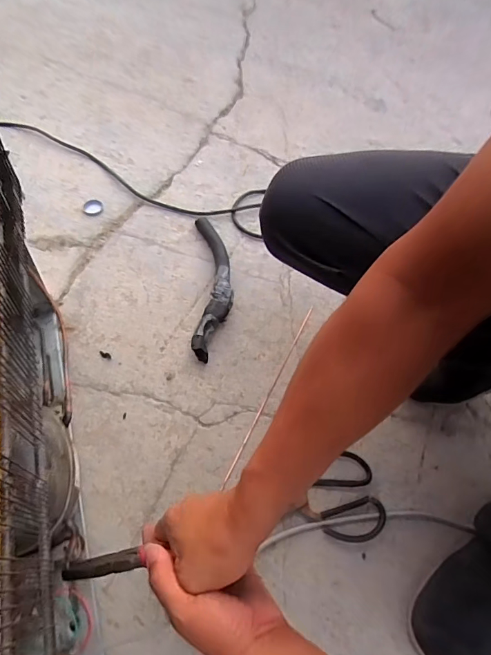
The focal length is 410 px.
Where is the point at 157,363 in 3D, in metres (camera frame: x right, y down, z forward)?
(-0.145, 0.059, 0.646)

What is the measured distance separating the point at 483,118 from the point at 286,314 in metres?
0.884

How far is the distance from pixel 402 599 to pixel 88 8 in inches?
60.90

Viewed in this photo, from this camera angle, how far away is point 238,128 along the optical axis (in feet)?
3.245

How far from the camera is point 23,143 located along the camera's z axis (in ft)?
2.844

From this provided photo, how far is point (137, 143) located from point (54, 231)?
12.06 inches

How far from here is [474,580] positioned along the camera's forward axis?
1.649 feet

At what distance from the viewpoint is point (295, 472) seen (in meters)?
0.340

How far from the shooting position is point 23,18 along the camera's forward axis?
1.149m

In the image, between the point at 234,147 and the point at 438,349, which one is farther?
the point at 234,147

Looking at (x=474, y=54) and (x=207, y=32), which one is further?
(x=474, y=54)

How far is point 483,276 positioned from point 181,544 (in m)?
0.324

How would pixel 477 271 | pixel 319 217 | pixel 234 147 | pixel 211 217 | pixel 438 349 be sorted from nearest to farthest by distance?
pixel 477 271
pixel 438 349
pixel 319 217
pixel 211 217
pixel 234 147

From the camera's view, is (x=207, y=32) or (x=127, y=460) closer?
(x=127, y=460)

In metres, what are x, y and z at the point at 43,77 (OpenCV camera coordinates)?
(-0.533, -0.655, 1.004)

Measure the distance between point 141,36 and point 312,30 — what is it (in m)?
0.512

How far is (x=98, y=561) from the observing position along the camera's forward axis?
1.299 ft

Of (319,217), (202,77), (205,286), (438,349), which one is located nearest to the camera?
(438,349)

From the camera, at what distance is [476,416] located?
2.245 feet

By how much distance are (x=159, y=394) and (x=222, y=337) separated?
14.6 cm

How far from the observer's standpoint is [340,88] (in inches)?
44.23

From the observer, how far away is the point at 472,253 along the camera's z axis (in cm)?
26.7

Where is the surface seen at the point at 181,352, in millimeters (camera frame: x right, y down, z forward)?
(-109, 41, 664)
